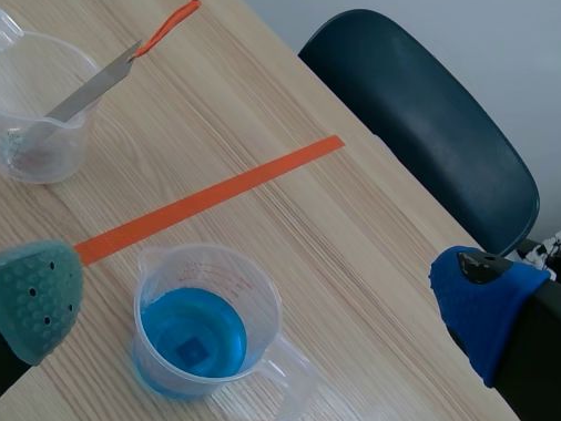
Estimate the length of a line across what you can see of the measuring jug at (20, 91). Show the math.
Real size: about 11.0 cm
Edge pixels: (5, 174), (31, 33)
Size in pixels = sqrt((31 - 5)^2 + (174 - 33)^2) = 143 px
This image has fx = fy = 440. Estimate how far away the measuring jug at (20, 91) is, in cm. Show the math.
Distance from the camera = focal length * real size / size in pixels = 440 * 11.0 / 143 = 33.8 cm
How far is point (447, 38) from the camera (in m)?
1.252
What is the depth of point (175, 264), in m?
0.295
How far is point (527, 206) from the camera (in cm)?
58.4
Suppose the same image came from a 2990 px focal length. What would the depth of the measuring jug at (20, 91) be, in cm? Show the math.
Distance from the camera = focal length * real size / size in pixels = 2990 * 11.0 / 143 = 230.0 cm
